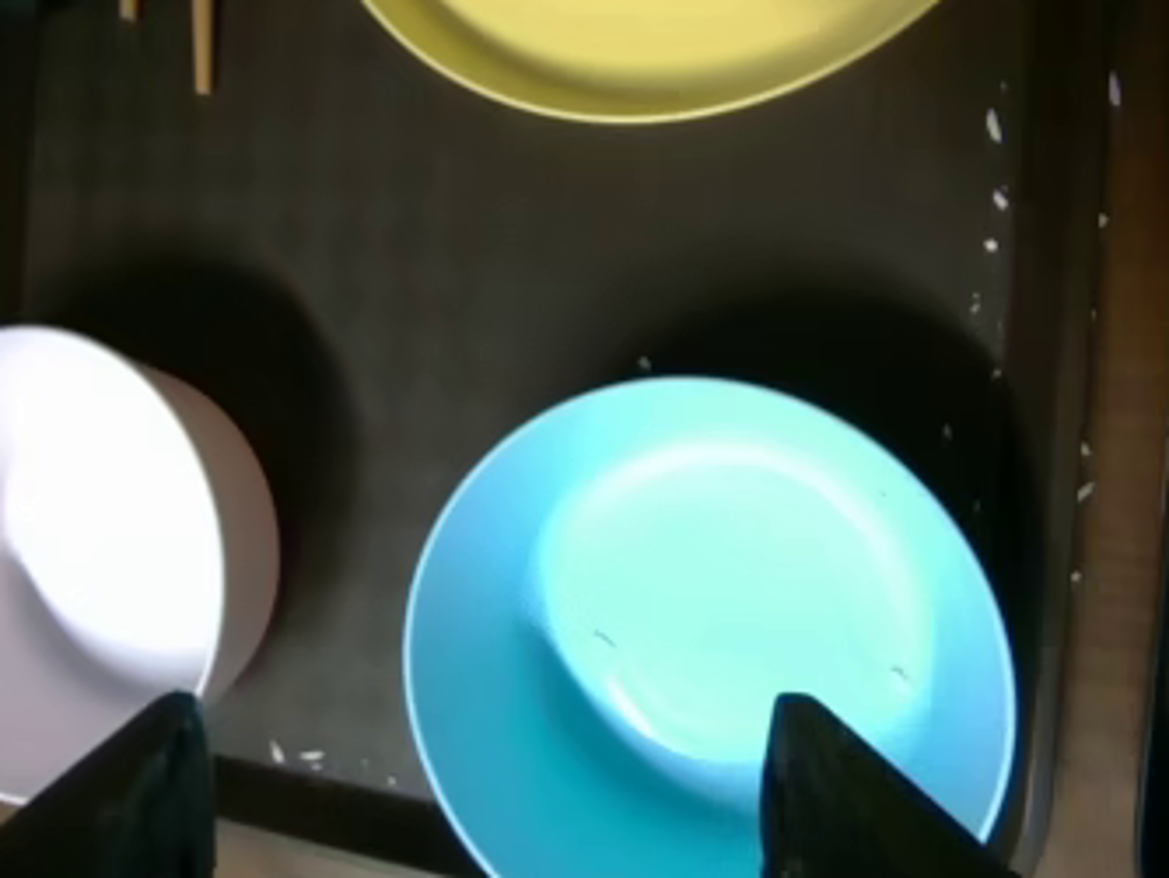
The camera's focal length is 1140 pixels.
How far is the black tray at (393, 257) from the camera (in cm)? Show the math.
Physical size: about 27.6 cm
Opposite edges: (47, 318), (1090, 318)
Apparent size = 1090 - 47 = 1043 px
Distance = focal length * physical size / apparent size = 1140 * 27.6 / 1043 = 30.2 cm
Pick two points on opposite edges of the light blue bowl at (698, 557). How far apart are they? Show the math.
Physical size: about 11.8 cm
Opposite edges: (458, 832), (937, 503)
Apparent size = sqrt((937 - 458)^2 + (832 - 503)^2) = 581 px
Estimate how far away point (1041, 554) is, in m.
0.24
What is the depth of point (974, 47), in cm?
24.8
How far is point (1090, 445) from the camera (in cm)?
23.9
